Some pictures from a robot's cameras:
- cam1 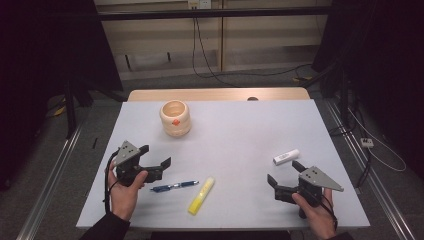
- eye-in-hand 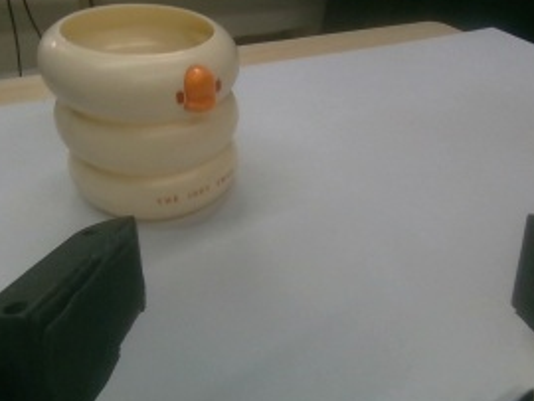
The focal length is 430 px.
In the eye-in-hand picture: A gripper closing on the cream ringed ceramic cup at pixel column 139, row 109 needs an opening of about 96 mm.
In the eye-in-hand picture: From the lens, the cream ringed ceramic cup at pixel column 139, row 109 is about 203 mm away.
